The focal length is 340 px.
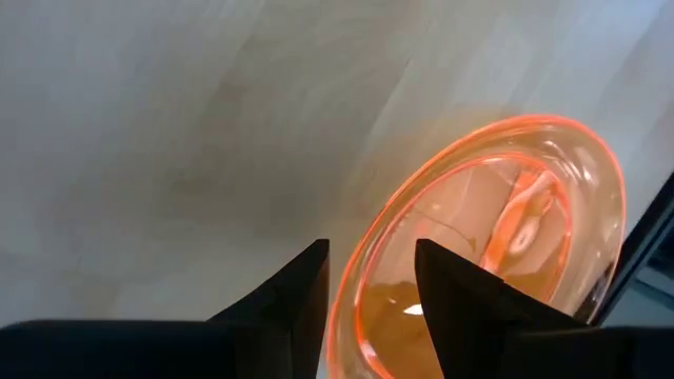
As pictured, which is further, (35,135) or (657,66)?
(657,66)

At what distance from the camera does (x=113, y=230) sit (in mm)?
94

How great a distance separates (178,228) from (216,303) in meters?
0.030

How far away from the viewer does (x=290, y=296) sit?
0.067 meters

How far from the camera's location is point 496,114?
0.130m

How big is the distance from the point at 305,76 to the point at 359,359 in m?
0.115

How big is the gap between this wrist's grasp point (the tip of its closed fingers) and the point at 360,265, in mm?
23

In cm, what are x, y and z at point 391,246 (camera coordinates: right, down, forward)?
(2.0, 2.1, 13.3)

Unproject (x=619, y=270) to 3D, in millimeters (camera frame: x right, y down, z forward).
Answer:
(171, 47, 206)

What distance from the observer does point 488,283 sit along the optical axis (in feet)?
0.242

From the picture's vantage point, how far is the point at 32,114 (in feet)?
0.258

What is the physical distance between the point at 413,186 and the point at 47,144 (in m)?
0.109

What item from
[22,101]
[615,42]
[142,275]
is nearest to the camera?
[22,101]

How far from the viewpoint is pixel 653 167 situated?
0.605ft

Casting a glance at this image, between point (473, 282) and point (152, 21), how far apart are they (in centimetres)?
9.6

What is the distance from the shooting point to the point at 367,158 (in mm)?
116

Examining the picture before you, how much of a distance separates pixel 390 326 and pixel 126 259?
10.2cm

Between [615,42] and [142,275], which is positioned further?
[615,42]

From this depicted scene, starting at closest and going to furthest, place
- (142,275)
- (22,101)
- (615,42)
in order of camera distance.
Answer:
(22,101)
(142,275)
(615,42)

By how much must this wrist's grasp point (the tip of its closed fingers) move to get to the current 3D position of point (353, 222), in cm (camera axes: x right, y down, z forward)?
(-0.5, -0.8, 1.4)

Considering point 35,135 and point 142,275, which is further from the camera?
point 142,275

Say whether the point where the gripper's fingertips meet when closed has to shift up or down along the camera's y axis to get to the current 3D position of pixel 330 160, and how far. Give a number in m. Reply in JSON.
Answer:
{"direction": "up", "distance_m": 0.030}

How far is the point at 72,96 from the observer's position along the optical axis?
8.0 cm

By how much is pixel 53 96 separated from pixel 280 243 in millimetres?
72

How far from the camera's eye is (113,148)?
0.287 feet

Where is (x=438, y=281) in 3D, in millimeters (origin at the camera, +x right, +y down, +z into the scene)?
(25, 22, 85)

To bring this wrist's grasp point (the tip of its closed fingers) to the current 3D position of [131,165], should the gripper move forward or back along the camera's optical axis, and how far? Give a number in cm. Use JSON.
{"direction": "back", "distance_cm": 1.9}
